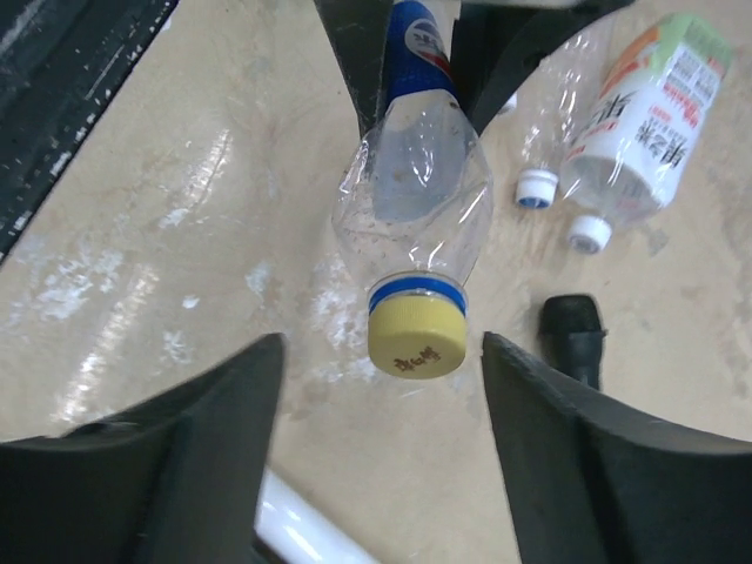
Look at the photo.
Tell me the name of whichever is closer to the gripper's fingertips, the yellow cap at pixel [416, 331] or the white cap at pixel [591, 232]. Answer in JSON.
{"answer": "yellow cap"}
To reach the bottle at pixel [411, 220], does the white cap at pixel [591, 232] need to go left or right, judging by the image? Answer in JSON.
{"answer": "left"}
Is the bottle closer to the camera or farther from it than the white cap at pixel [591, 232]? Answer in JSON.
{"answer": "closer"}
